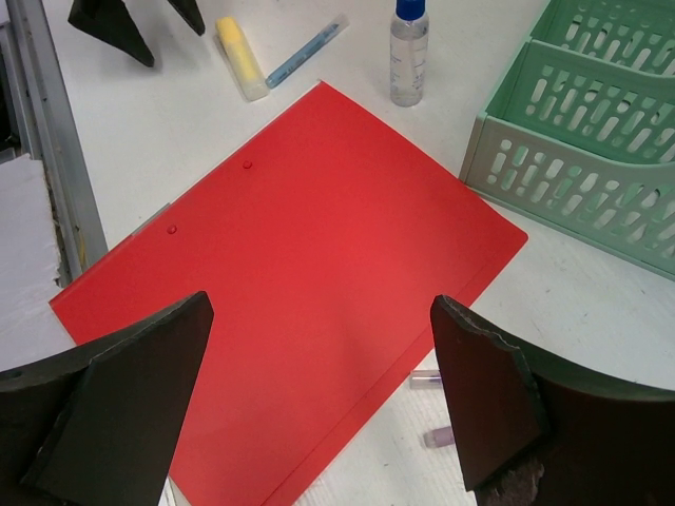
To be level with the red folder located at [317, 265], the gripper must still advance 125 millimetres.
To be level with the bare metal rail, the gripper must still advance 273 millimetres.
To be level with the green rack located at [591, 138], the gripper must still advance 212 millimetres.
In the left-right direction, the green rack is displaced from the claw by 215 millimetres to the right.
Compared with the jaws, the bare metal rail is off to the left.
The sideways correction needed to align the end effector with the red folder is 11 millimetres to the left.
